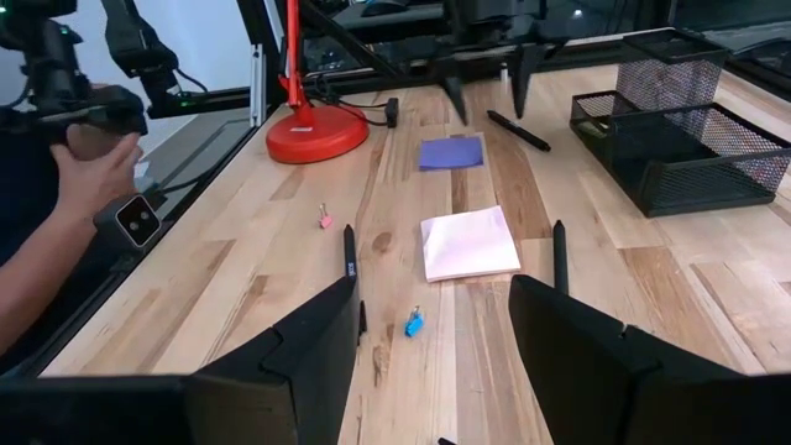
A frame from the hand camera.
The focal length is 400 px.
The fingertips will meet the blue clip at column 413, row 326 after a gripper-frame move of 0.6 cm to the left, 11.6 cm down and 14.7 cm forward.
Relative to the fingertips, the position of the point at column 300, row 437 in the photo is lower.
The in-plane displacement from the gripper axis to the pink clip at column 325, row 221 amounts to 9.5 cm to the left and 8.9 cm down.
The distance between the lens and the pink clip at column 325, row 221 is 41.5 cm.
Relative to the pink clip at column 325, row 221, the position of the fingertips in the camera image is lower.
